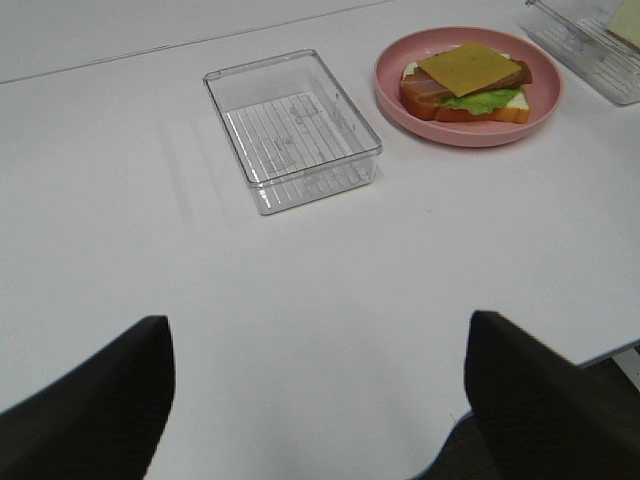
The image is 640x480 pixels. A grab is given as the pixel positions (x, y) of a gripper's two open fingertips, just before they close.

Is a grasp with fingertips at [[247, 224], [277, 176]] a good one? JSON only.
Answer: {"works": true}

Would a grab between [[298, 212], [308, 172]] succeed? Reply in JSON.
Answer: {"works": true}

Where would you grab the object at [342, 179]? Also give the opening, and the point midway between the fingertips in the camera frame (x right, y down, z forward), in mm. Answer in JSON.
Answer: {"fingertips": [[310, 106], [344, 83]], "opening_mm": 57, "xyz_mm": [11, -141, 563]}

